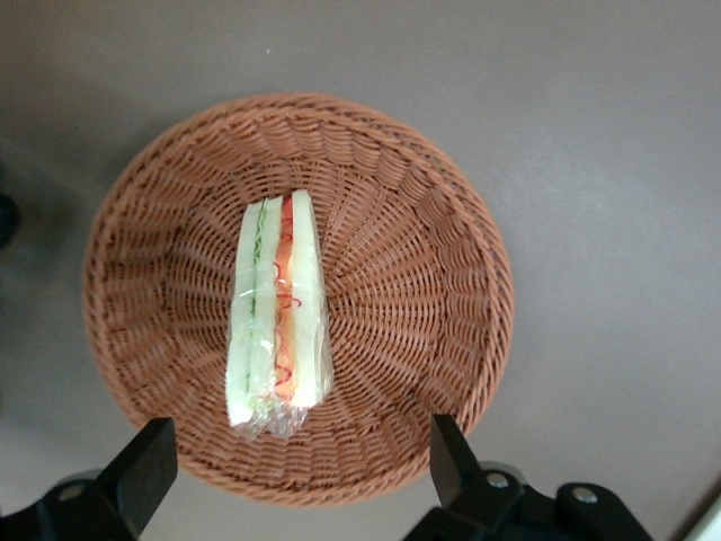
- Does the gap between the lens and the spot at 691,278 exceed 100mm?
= Yes.
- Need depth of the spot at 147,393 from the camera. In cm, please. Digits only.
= 31.8
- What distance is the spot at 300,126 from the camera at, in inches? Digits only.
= 11.0
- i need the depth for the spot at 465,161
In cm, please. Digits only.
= 32.4
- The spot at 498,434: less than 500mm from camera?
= Yes.
